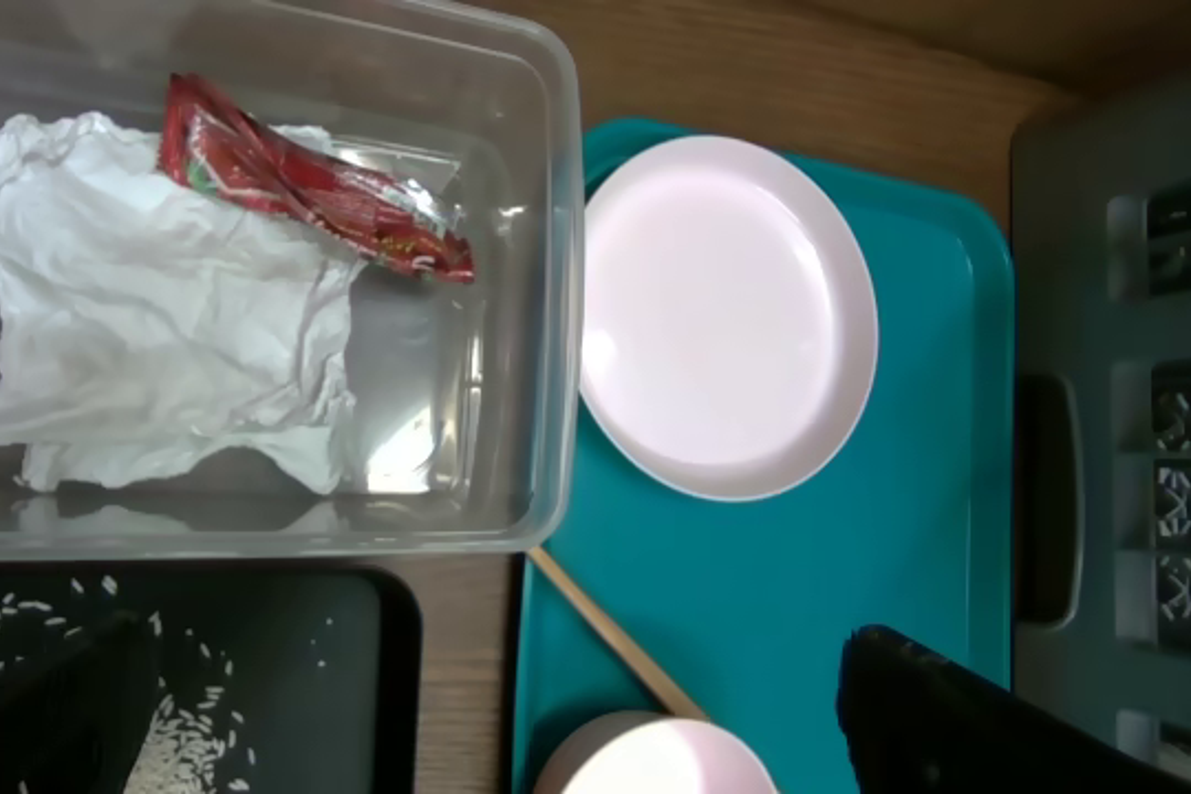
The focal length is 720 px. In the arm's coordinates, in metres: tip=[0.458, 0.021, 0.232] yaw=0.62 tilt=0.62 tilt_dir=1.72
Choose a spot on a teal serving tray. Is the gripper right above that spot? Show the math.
Teal serving tray: at (940, 442)
Where the gripper would land: (349, 534)
Gap right in the image ≈ 0.354 m
Gap up in the image ≈ 0.040 m
Image right, in the arm's axes = (cos(yaw), sin(yaw)) = (cos(0.62), sin(0.62)) = (0.814, 0.581)
Image up, in the arm's axes = (-sin(yaw), cos(yaw)) = (-0.581, 0.814)
Move = gap right × image right + gap up × image up = 0.354 × (0.814, 0.581) + 0.040 × (-0.581, 0.814) = (0.265, 0.238) m
Target = tip + move = (0.458, 0.021) + (0.265, 0.238) = (0.723, 0.259) m
Length of the move = √(0.265² + 0.238²) = 0.356 m
Lined up (within 0.02 m)? 0.356 ≥ 0.02, so no
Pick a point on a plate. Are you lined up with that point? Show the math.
Plate: at (726, 316)
Where the gripper would land: (349, 534)
Gap right in the image ≈ 0.203 m
Gap up in the image ≈ 0.105 m
Image right, in the arm's axes = (cos(yaw), sin(yaw)) = (cos(0.62), sin(0.62)) = (0.814, 0.581)
Image up, in the arm's axes = (-sin(yaw), cos(yaw)) = (-0.581, 0.814)
Move = gap right × image right + gap up × image up = 0.203 × (0.814, 0.581) + 0.105 × (-0.581, 0.814) = (0.104, 0.203) m
Target = tip + move = (0.458, 0.021) + (0.104, 0.203) = (0.562, 0.224) m
Length of the move = √(0.104² + 0.203²) = 0.228 m
Lined up (within 0.02 m)? 0.228 ≥ 0.02, so no
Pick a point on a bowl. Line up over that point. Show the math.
Bowl: at (662, 759)
Where the gripper would land: (349, 534)
Gap right in the image ≈ 0.153 m
Gap up in the image ≈ -0.113 m
Image right, in the arm's axes = (cos(yaw), sin(yaw)) = (cos(0.62), sin(0.62)) = (0.814, 0.581)
Image up, in the arm's axes = (-sin(yaw), cos(yaw)) = (-0.581, 0.814)
Move = gap right × image right + gap up × image up = 0.153 × (0.814, 0.581) + (-0.113) × (-0.581, 0.814) = (0.190, -0.003) m
Target = tip + move = (0.458, 0.021) + (0.190, -0.003) = (0.648, 0.018) m
Length of the move = √(0.190² + (-0.003)²) = 0.190 m
Lined up before the move (within 0.02 m)? 0.190 ≥ 0.02, so no
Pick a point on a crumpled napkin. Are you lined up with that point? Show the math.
Crumpled napkin: at (146, 309)
Where the gripper would land: (349, 534)
Gap right in the image ≈ -0.075 m
Gap up in the image ≈ 0.083 m
Image right, in the arm's axes = (cos(yaw), sin(yaw)) = (cos(0.62), sin(0.62)) = (0.814, 0.581)
Image up, in the arm's axes = (-sin(yaw), cos(yaw)) = (-0.581, 0.814)
Move = gap right × image right + gap up × image up = -0.075 × (0.814, 0.581) + 0.083 × (-0.581, 0.814) = (-0.109, 0.024) m
Target = tip + move = (0.458, 0.021) + (-0.109, 0.024) = (0.349, 0.045) m
Length of the move = √((-0.109)² + 0.024²) = 0.112 m
Lined up (within 0.02 m)? 0.112 ≥ 0.02, so no
